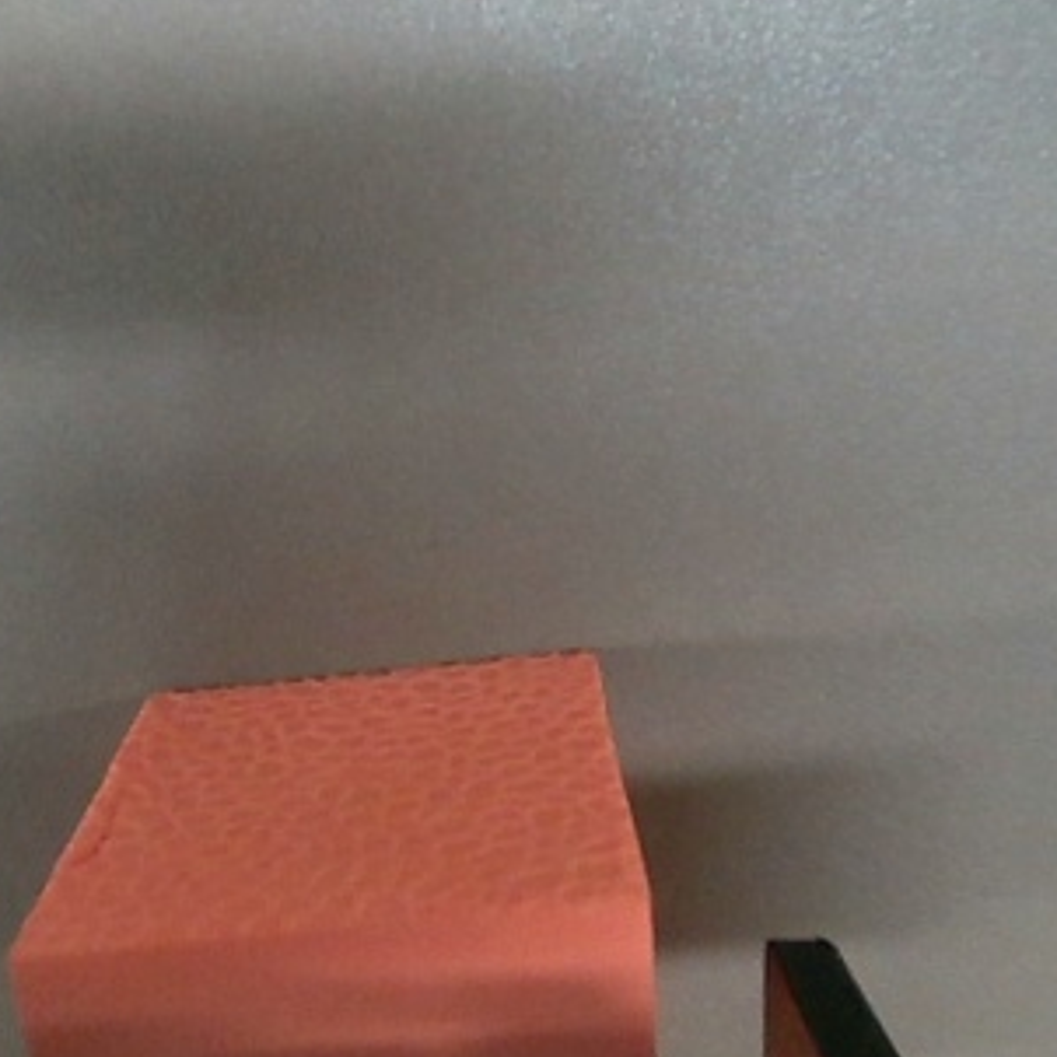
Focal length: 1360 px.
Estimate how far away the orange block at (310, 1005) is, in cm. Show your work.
True size ≈ 5.6 cm
Opposite edges: (26, 1023), (652, 984)
Apparent size = sqrt((652 - 26)^2 + (1023 - 984)^2) = 627 px
Distance = focal length * true size / apparent size = 1360 * 5.6 / 627 = 12.1 cm
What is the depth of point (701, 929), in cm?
17.6
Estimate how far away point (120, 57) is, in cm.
15.0
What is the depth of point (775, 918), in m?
0.176
